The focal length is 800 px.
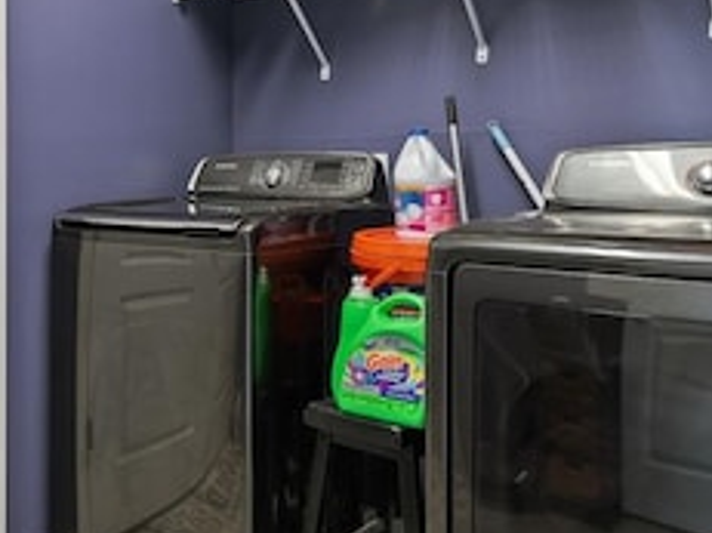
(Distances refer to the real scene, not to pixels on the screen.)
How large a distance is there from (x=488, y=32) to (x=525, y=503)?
1.26 metres

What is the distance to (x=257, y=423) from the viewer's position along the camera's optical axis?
5.68ft

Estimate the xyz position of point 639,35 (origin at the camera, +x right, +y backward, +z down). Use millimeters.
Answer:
(638, -2057, -560)

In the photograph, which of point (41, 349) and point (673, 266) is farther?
point (41, 349)

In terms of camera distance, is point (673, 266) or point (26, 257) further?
point (26, 257)

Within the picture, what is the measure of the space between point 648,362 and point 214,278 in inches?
32.7

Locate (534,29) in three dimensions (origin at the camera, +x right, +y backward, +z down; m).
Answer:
(0.43, -2.16, -0.62)

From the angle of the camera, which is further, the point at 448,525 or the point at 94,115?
the point at 94,115

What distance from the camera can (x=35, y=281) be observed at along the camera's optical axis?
2.02 m

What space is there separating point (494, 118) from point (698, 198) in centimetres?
58

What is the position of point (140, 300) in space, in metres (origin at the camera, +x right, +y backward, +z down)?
(-0.52, -1.85, 0.08)

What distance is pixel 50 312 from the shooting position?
206cm

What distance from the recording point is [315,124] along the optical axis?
2478mm

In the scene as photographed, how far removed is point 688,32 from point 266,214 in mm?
1052

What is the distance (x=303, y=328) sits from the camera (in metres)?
1.85

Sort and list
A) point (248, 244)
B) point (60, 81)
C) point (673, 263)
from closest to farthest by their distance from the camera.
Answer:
point (673, 263) → point (248, 244) → point (60, 81)

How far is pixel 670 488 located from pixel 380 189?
111 centimetres

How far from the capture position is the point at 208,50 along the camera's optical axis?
2487mm

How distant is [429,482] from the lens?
1501 millimetres

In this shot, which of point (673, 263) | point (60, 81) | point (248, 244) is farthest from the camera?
point (60, 81)

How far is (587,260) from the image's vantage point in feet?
4.38

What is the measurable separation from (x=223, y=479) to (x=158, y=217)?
596 mm

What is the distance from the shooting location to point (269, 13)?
8.27 ft
